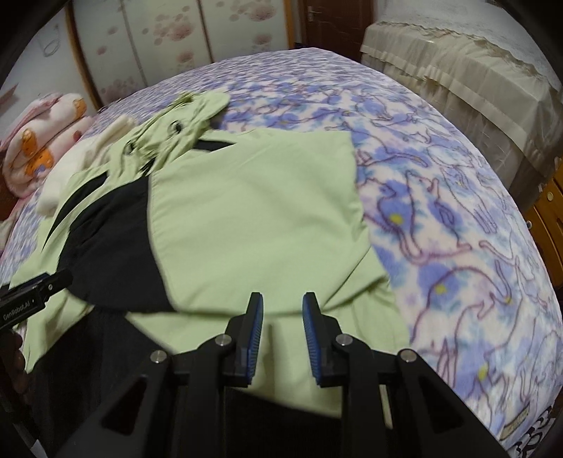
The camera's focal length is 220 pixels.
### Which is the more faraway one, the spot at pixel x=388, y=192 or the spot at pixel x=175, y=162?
spot at pixel x=175, y=162

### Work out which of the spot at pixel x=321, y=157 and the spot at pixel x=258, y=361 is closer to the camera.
spot at pixel x=258, y=361

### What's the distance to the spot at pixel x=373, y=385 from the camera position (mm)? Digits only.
53

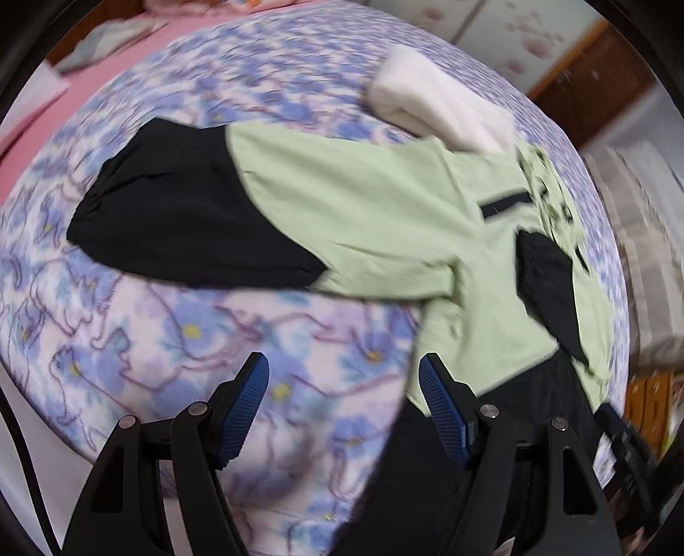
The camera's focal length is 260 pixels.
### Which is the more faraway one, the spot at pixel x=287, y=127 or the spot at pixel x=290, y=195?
spot at pixel x=287, y=127

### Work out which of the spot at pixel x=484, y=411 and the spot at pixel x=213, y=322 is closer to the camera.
spot at pixel x=484, y=411

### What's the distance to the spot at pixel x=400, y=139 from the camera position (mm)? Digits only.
320

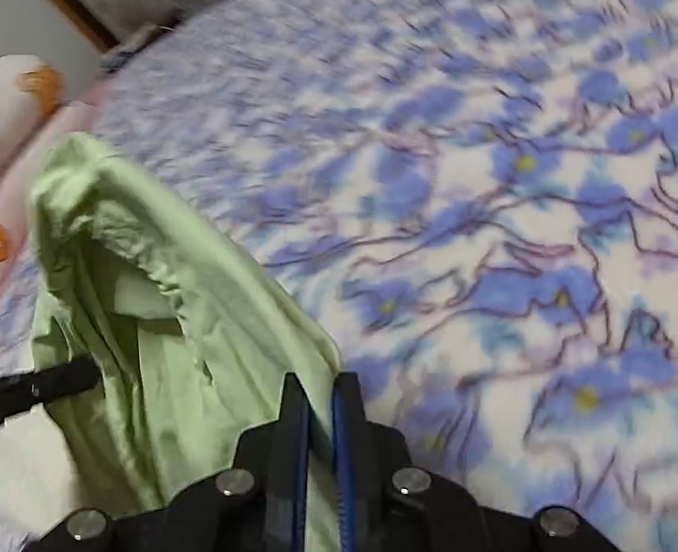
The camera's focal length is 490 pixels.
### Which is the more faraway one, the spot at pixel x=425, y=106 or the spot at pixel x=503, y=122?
spot at pixel x=425, y=106

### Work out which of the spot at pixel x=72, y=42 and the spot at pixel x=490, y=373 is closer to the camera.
spot at pixel x=490, y=373

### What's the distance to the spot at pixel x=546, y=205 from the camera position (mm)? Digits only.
312

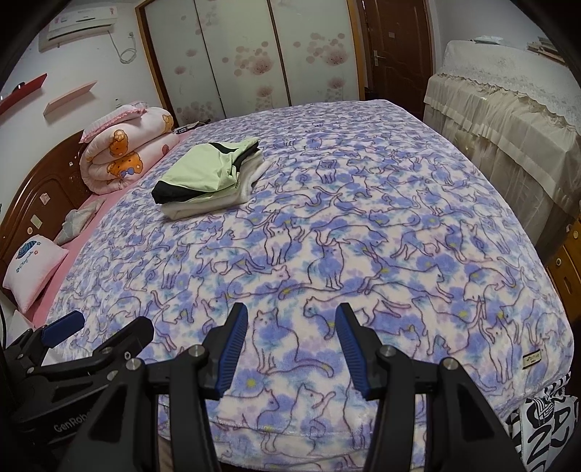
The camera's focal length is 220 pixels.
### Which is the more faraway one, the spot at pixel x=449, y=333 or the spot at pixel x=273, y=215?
spot at pixel x=273, y=215

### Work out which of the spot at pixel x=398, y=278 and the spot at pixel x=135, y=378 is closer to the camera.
spot at pixel x=135, y=378

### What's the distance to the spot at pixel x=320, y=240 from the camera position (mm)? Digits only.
429

